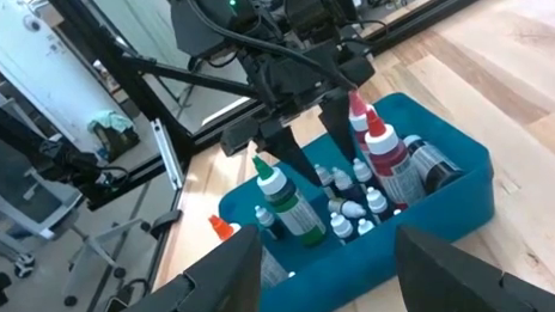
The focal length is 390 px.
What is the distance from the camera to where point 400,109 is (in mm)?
444

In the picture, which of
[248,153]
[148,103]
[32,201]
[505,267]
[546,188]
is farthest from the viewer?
[32,201]

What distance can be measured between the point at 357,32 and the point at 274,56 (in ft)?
1.50

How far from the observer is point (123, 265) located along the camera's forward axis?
7.959 ft

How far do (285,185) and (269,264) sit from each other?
77 mm

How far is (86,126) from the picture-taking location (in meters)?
4.08

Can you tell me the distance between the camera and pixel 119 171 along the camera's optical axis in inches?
36.42

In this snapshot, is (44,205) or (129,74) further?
(44,205)

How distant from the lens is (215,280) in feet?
0.24

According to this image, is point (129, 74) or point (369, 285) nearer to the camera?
point (369, 285)

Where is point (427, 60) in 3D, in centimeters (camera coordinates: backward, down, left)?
(-62.1, -15.3, -24.1)

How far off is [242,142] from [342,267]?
150 millimetres

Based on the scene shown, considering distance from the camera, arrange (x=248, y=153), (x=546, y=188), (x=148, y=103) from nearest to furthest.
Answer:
1. (x=546, y=188)
2. (x=248, y=153)
3. (x=148, y=103)

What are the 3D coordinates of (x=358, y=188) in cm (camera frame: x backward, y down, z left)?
(-43.3, 3.6, -9.1)

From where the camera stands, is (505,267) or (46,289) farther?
(46,289)

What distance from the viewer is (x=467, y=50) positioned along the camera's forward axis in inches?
22.79

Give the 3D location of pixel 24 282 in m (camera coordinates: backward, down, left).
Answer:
(-2.965, 0.962, 1.915)

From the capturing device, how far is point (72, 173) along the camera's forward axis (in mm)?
852

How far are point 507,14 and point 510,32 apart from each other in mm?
65

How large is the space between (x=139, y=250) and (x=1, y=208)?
770 millimetres

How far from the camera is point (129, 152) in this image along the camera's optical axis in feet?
13.91

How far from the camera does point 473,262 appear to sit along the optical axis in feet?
0.25

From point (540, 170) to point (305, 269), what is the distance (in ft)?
0.77
